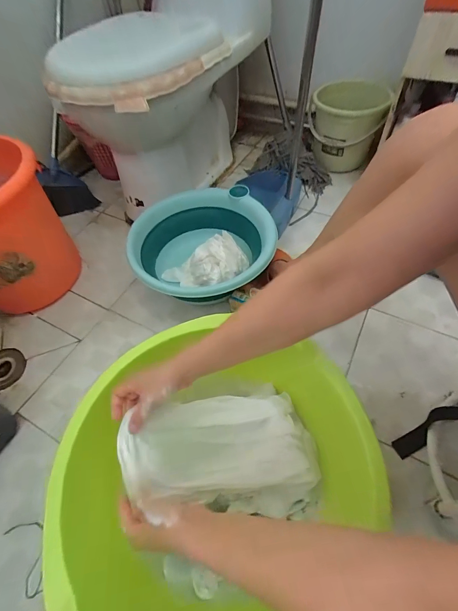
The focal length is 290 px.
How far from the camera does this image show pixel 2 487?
1.761 ft

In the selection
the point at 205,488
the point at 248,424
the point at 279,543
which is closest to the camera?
the point at 279,543

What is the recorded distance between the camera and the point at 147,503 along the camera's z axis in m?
0.365

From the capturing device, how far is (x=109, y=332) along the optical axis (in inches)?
28.92

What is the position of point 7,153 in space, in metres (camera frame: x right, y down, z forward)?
(-0.489, -0.335, 0.634)

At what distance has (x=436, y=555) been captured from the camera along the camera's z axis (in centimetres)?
19.7

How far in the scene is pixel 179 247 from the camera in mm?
852

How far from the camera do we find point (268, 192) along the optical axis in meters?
0.962

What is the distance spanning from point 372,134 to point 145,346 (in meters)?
0.960

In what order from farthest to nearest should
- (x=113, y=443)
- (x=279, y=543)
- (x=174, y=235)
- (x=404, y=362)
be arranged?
1. (x=174, y=235)
2. (x=404, y=362)
3. (x=113, y=443)
4. (x=279, y=543)

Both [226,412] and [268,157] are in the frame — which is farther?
[268,157]

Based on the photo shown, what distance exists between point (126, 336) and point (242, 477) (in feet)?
1.457

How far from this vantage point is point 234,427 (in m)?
0.483

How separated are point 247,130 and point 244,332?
1.120 metres

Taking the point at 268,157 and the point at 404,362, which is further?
the point at 268,157

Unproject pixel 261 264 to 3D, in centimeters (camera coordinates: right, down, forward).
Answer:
(7.1, -9.2, 63.4)

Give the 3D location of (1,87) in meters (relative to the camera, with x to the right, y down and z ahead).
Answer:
(-0.600, -0.577, 0.758)

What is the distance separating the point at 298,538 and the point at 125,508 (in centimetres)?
25.1

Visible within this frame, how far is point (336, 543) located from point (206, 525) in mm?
141

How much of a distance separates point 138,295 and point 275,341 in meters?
0.510

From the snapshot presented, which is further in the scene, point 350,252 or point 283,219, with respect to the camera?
point 283,219

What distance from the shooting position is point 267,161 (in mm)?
1039

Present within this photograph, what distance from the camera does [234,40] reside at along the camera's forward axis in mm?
711
